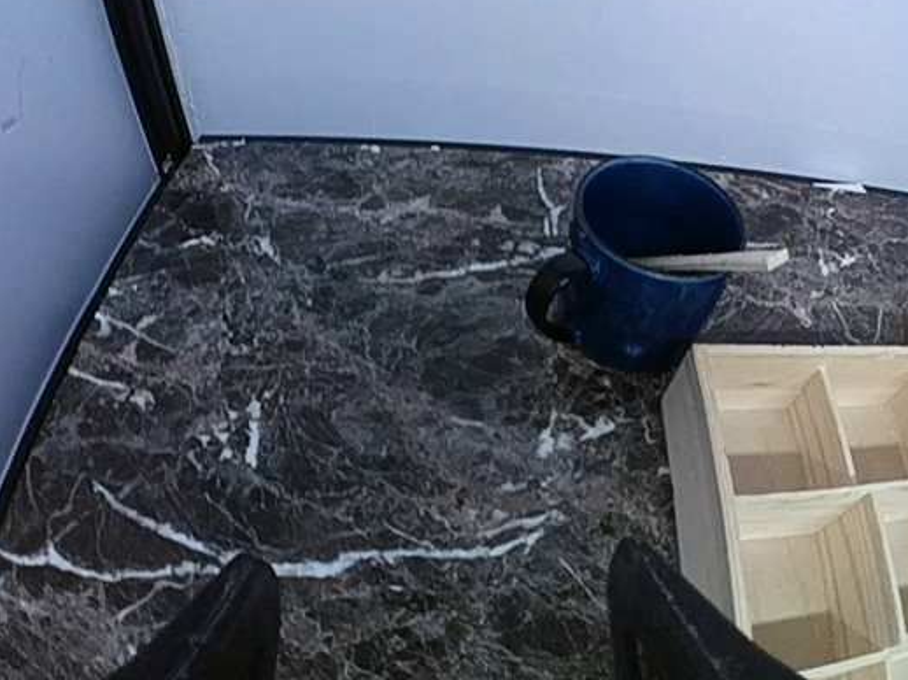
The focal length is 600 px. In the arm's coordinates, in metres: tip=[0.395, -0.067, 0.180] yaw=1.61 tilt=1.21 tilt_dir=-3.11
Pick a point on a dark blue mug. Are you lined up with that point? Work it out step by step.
Dark blue mug: pixel (633, 319)
Going straight down, the gripper lands at: (437, 678)
Gap right in the picture ≈ 0.096 m
Gap up in the picture ≈ 0.148 m
Picture right, in the arm's axes = (cos(yaw), sin(yaw)) = (cos(1.61), sin(1.61)) = (-0.039, 0.999)
Picture up, in the arm's axes = (-sin(yaw), cos(yaw)) = (-0.999, -0.039)
Move = gap right · picture right + gap up · picture up = 0.096 · (-0.039, 0.999) + 0.148 · (-0.999, -0.039) = (-0.152, 0.090) m
Target = tip + move = (0.395, -0.067) + (-0.152, 0.090) = (0.243, 0.023) m
Length of the move = √((-0.152)² + 0.090²) = 0.177 m
Lined up (within 0.02 m)? 0.177 ≥ 0.02, so no
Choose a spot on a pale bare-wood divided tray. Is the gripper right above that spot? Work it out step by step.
Pale bare-wood divided tray: pixel (840, 535)
Going straight down, the gripper lands at: (437, 678)
Gap right in the picture ≈ 0.192 m
Gap up in the picture ≈ 0.036 m
Picture right, in the arm's axes = (cos(yaw), sin(yaw)) = (cos(1.61), sin(1.61)) = (-0.039, 0.999)
Picture up, in the arm's axes = (-sin(yaw), cos(yaw)) = (-0.999, -0.039)
Move = gap right · picture right + gap up · picture up = 0.192 · (-0.039, 0.999) + 0.036 · (-0.999, -0.039) = (-0.043, 0.190) m
Target = tip + move = (0.395, -0.067) + (-0.043, 0.190) = (0.352, 0.123) m
Length of the move = √((-0.043)² + 0.190²) = 0.195 m
Lined up (within 0.02 m)? 0.195 ≥ 0.02, so no
